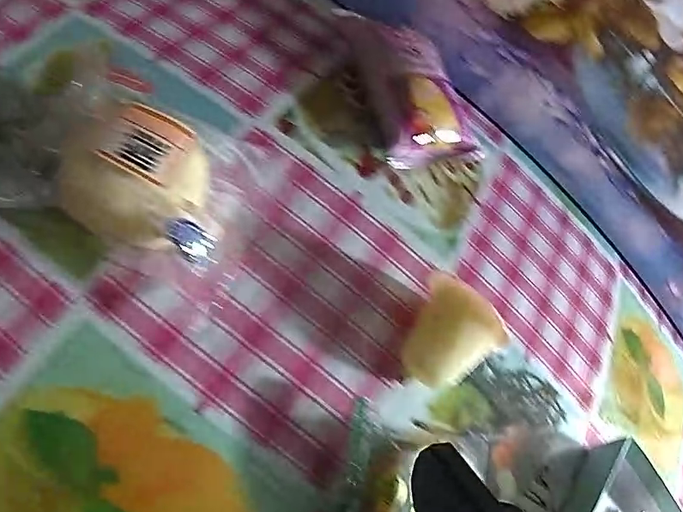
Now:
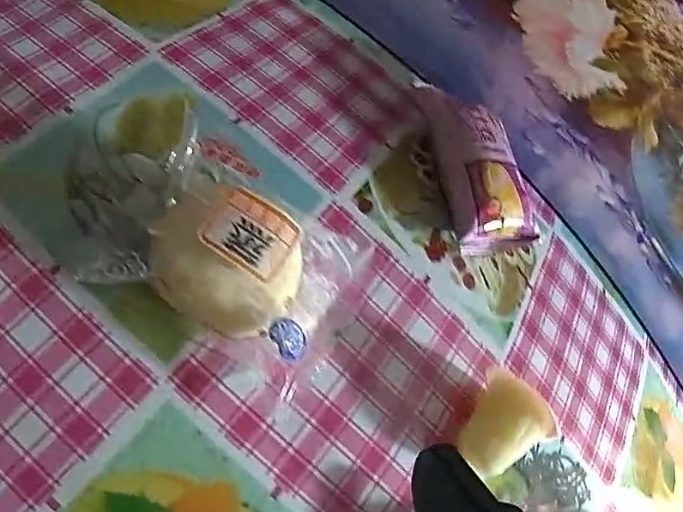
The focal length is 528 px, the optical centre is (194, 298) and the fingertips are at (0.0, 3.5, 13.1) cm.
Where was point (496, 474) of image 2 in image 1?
[448, 387]
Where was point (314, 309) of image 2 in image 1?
[224, 219]
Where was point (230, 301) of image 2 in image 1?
[128, 209]
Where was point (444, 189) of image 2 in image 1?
[373, 110]
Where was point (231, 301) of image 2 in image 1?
[129, 209]
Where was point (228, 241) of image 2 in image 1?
[122, 151]
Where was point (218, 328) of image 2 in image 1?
[124, 239]
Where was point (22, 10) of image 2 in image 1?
out of view
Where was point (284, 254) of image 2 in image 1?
[180, 160]
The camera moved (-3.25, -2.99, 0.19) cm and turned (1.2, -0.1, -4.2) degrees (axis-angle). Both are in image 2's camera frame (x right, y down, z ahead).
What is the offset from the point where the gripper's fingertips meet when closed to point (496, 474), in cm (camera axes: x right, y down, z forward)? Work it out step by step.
In image 1: (448, 387)
Lens distortion: too large to triangulate
Estimated depth ≈ 20.1 cm
Right of the camera ≈ 13.7 cm
Down from the camera ≈ 8.0 cm
Offset = (right, down, depth) - fingertips = (13.7, 8.0, 20.1) - (0.0, 3.5, 13.1) = (13.7, 4.5, 7.0) cm
Would the fingertips close on that exact spot? no
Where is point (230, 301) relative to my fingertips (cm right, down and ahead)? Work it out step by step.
In image 1: (128, 209)
Lens distortion: small
Without the rotation = (128, 209) rotated by (-1.2, 0.1, 4.2) degrees = (135, 216)
Disparity in x = 135 - 230 = -95 px
Pixels from centre = 135 - 194 = -59 px
Depth = (focal length × move right - pixels from centre × move ahead) / disparity = (528 × (-3.25) - (-59) × 0.19) / (-95) = (-1716 - (-11.21)) / (-95) = -1704.79 / (-95) = 17.9 cm
Right of the camera = (x - centre x) × depth / focal length = (230 - 194) × 17.9 / 528 = 1.2 cm
Down from the camera = (y - centre y) × depth / focal length = (301 - 298) × 17.9 / 528 = 0.1 cm
Offset = (right, down, depth) - fingertips = (1.2, 0.1, 17.9) - (0.0, 3.5, 13.1) = (1.2, -3.4, 4.8) cm
Would the fingertips close on that exact spot? no
